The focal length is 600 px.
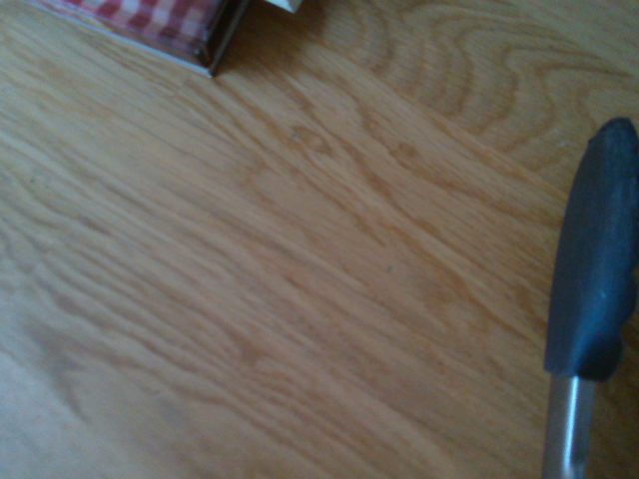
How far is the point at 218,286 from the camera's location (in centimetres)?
20.0

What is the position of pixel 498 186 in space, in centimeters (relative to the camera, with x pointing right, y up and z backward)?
(6.0, 1.6, -20.4)

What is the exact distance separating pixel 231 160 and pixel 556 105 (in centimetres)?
11.4

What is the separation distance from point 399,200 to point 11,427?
0.144 meters

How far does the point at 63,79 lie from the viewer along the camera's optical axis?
0.218 meters

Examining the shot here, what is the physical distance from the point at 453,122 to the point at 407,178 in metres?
0.026

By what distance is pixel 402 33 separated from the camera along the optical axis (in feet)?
0.714

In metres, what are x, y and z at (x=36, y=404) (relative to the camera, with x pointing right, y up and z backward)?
(-0.090, -0.054, -0.193)

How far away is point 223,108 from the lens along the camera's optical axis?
0.214 meters

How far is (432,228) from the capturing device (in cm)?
20.2

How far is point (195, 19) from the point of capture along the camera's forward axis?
198 millimetres

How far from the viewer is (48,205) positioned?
0.682 feet

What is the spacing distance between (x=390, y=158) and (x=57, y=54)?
126 mm

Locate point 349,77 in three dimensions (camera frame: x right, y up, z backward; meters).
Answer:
(0.010, 0.056, -0.215)

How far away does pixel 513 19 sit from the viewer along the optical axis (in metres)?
0.217

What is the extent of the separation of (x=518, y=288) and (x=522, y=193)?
0.032 meters

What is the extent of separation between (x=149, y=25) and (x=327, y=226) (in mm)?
87

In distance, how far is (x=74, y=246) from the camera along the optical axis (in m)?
0.204
